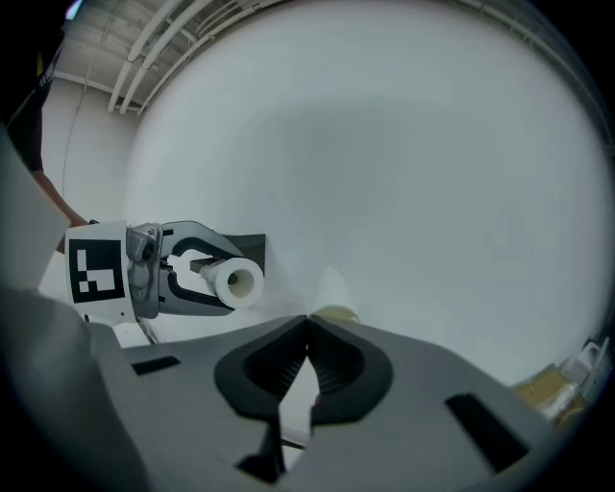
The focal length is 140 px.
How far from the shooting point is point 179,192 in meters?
0.383

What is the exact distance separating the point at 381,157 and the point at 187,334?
2.863ft

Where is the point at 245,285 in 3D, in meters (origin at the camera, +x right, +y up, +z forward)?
(-0.094, -0.062, 0.198)

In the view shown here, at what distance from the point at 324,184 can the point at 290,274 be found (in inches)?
7.12

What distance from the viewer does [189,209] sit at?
36.5 cm

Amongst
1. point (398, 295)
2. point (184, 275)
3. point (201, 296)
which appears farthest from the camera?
point (184, 275)

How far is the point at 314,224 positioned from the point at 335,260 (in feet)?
0.245

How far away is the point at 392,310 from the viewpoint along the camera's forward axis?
0.734 ft

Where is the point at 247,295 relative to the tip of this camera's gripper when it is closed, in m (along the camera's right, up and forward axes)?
(-0.078, -0.018, 0.077)

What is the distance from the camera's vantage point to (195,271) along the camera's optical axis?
254 mm

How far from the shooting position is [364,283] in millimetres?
237

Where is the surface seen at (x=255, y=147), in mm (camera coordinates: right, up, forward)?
(-122, 218, 280)

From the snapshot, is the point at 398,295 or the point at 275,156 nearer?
the point at 398,295

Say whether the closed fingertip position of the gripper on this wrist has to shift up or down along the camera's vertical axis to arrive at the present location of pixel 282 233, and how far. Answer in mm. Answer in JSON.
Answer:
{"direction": "up", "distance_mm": 73}

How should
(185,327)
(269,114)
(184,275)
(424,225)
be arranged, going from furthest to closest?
(185,327)
(184,275)
(269,114)
(424,225)

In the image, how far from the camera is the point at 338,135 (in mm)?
227

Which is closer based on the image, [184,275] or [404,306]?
[404,306]

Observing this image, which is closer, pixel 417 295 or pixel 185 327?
pixel 417 295

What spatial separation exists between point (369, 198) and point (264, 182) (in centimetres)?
20.7

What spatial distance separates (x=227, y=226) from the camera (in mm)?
318

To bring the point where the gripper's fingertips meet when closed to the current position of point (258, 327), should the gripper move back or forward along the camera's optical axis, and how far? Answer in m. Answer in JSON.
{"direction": "back", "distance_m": 0.027}

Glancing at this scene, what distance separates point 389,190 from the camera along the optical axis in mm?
212

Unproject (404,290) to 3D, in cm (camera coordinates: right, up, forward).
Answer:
(16.3, -8.0, 21.6)

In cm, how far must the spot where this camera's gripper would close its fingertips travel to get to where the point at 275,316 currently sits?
22.8

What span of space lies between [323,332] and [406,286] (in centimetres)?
20.7

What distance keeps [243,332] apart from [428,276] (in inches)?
10.75

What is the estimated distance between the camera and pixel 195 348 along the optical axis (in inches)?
1.80
